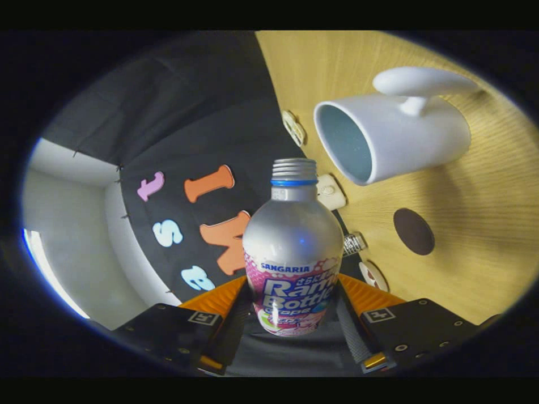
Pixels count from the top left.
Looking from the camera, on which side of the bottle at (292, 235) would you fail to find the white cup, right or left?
left
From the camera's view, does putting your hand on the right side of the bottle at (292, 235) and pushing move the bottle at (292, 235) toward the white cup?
no
